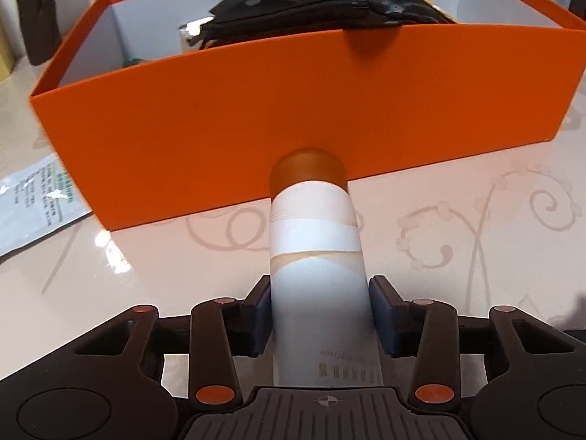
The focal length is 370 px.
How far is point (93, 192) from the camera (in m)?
0.166
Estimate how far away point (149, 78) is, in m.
0.131
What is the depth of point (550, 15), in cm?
21.0
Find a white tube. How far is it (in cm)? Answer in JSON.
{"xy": [325, 337], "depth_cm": 10.7}
